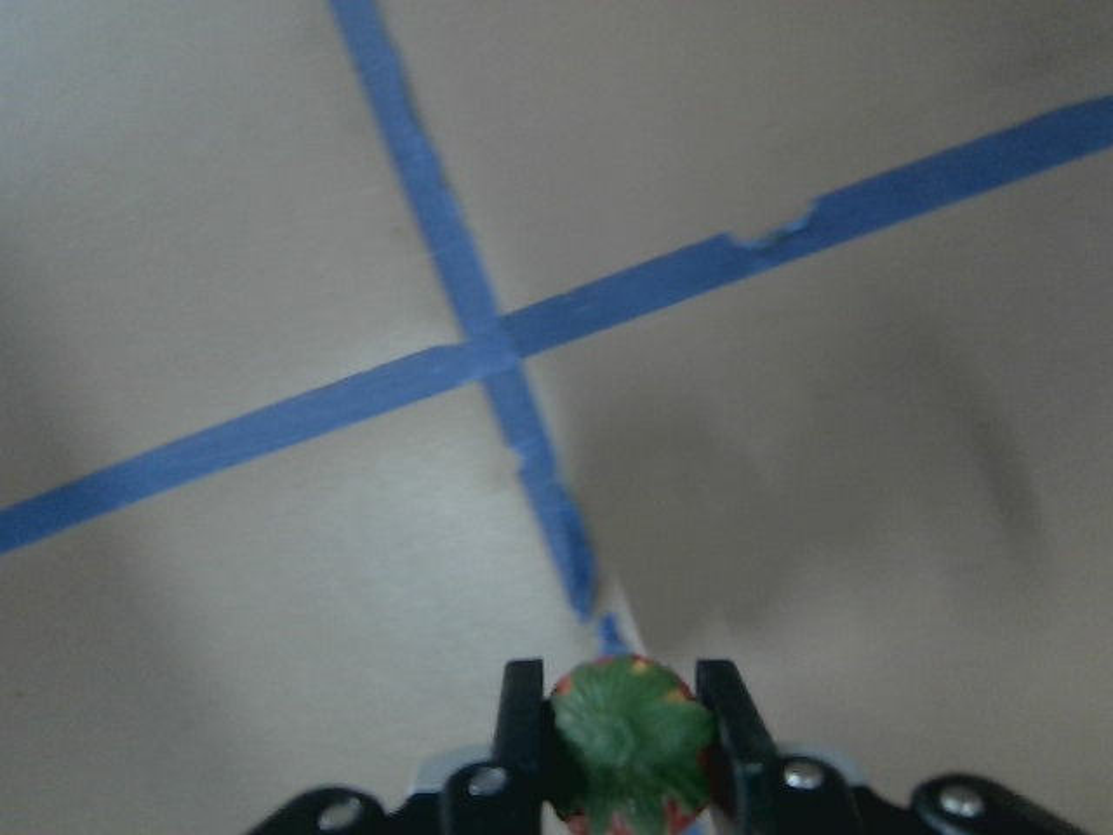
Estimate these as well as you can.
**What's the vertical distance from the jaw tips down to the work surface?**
17 mm.

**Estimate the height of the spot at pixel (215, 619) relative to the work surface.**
0 mm.

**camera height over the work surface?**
165 mm.

